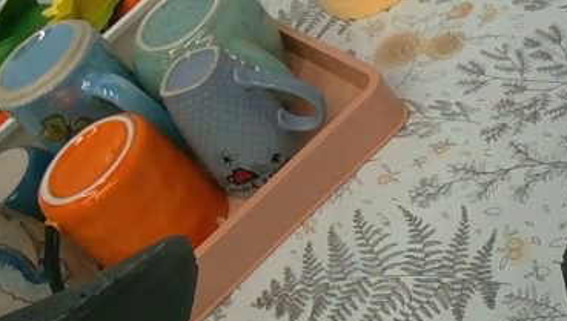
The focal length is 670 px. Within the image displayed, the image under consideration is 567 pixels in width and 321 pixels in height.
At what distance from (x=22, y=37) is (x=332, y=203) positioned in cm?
41.9

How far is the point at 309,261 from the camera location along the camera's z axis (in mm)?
419

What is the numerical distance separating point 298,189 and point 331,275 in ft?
0.204

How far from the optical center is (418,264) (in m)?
0.373

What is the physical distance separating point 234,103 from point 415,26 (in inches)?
7.10

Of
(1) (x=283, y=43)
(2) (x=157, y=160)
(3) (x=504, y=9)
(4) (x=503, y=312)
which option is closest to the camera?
(4) (x=503, y=312)

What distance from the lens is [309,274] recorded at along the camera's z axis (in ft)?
1.355

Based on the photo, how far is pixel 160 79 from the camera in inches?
18.61

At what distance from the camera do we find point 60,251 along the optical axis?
42.6cm

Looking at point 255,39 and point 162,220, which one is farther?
point 255,39

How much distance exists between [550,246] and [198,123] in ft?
0.733

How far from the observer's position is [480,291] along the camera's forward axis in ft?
1.120

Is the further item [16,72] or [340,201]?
[16,72]

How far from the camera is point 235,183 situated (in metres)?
0.451

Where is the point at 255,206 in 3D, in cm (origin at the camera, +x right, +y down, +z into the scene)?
(-1.6, 2.9, 42.3)

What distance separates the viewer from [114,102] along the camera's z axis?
464mm

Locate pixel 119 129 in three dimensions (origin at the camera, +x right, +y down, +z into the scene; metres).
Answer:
(-0.099, -0.019, 0.429)

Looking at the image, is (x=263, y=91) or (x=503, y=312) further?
(x=263, y=91)

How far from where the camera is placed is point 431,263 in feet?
1.213

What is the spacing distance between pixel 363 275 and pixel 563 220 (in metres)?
0.120

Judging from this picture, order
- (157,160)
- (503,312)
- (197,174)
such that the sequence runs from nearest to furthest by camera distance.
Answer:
1. (503,312)
2. (157,160)
3. (197,174)

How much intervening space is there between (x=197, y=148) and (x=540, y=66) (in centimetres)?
23.0

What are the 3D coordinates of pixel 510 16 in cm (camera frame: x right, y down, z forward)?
(16.5, -10.5, 46.5)
